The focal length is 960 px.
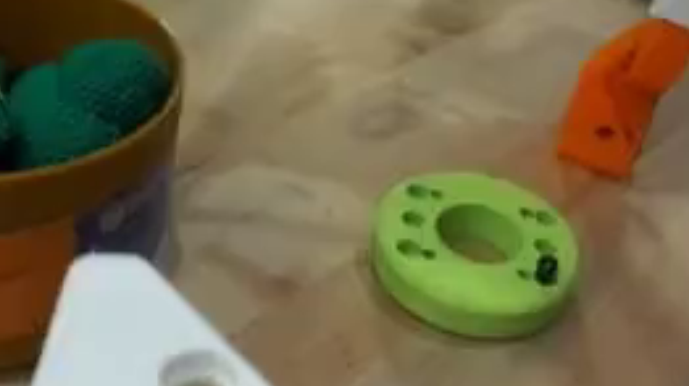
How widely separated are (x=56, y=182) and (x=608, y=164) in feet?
0.974

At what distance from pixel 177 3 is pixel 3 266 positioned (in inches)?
11.84

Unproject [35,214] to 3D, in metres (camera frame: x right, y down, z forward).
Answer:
(-0.095, 0.006, 0.292)

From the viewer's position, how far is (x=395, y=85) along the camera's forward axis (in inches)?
20.85

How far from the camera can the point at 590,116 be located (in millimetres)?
481

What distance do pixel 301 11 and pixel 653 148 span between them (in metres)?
0.220

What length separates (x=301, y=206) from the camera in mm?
437

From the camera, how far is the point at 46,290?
31.8 cm

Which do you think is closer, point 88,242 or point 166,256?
point 88,242

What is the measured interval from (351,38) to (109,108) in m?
0.247

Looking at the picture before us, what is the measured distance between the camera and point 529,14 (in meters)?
0.617

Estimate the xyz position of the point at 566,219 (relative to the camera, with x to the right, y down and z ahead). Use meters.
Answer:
(0.104, 0.012, 0.455)

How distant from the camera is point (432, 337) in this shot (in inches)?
15.12

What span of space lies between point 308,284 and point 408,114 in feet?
0.472

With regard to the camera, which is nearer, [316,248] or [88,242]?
[88,242]

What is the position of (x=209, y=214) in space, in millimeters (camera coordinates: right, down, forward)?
(-60, 9, 424)

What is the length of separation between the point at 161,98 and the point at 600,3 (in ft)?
1.287

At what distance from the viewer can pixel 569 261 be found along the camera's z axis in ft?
1.314

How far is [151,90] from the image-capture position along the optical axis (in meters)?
0.346

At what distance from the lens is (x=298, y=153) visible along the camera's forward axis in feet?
1.534
